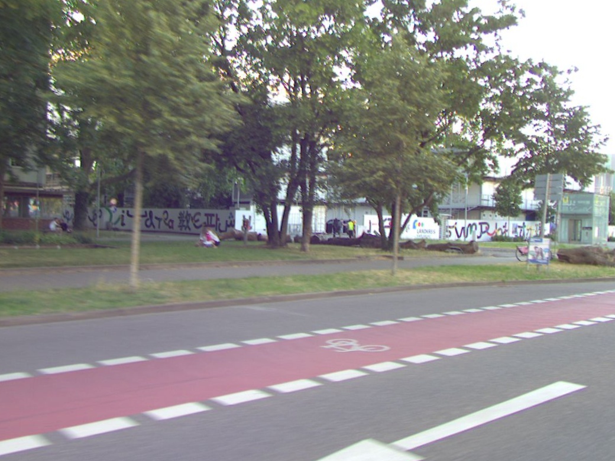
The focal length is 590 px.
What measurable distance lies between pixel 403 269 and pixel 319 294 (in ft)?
22.1

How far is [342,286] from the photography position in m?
14.6

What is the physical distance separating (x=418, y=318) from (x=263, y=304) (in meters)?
3.04

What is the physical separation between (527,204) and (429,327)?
62.5m

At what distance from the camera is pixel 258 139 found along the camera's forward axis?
25.0 m

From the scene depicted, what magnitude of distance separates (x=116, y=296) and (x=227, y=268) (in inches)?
270

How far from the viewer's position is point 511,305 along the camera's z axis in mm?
12719

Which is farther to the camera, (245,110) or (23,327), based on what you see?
(245,110)

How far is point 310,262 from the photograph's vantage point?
2108 cm

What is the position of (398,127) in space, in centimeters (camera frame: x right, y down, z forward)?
(274, -303, 1852)

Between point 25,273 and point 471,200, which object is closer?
point 25,273

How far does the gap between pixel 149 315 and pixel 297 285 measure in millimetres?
4979

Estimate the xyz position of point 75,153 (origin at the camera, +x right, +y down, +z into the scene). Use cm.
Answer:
(-605, -192, 1469)

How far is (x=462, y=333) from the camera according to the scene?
9.04m

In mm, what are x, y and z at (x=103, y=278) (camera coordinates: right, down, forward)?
(-5021, 1132, 13944)

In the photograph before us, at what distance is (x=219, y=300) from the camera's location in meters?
11.4

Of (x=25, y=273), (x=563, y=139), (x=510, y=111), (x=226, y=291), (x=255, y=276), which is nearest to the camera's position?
(x=226, y=291)

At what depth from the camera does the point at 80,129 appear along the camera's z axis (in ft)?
47.3

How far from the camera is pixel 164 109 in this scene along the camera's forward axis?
10.8 meters

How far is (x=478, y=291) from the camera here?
15.5m

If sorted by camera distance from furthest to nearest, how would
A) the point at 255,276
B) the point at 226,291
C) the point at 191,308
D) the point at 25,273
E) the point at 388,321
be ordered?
1. the point at 255,276
2. the point at 25,273
3. the point at 226,291
4. the point at 191,308
5. the point at 388,321

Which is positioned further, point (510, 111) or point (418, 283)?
point (510, 111)

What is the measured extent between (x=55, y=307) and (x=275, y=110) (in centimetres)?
1459
